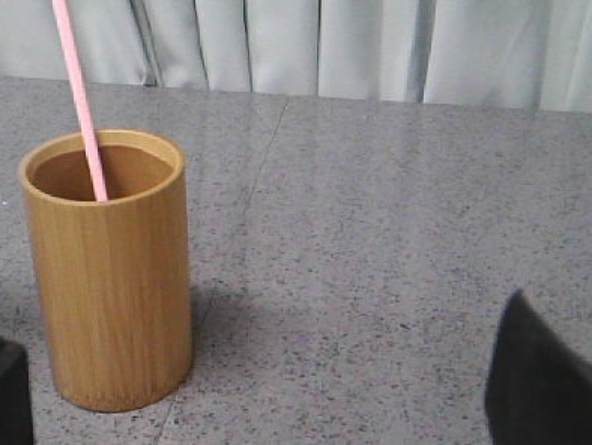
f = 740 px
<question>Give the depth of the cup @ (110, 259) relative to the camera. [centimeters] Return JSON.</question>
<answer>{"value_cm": 34.9}</answer>
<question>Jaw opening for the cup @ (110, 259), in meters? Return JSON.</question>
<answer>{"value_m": 0.076}</answer>
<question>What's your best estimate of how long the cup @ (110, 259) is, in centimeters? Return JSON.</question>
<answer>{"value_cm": 15.0}</answer>
